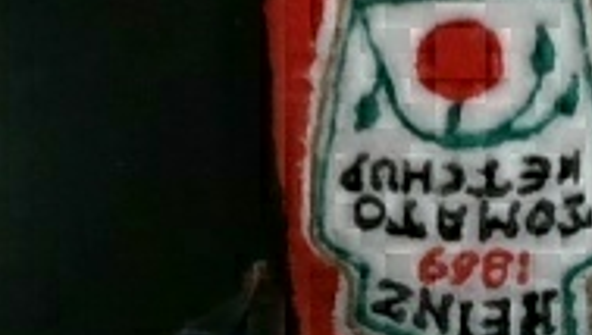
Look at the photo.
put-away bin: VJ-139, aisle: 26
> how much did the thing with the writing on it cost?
i can't tell what it cost from a photo.
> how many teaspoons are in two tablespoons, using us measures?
two us tablespoons is six teaspoons.
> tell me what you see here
a red heinz tomato ketchup item with a white, green-edged label, flipped over against a very dark background.
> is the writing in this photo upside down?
yes, it's upside down
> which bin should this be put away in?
it should go in bin VJ-139.
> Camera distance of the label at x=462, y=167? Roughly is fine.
approx. 16 cm
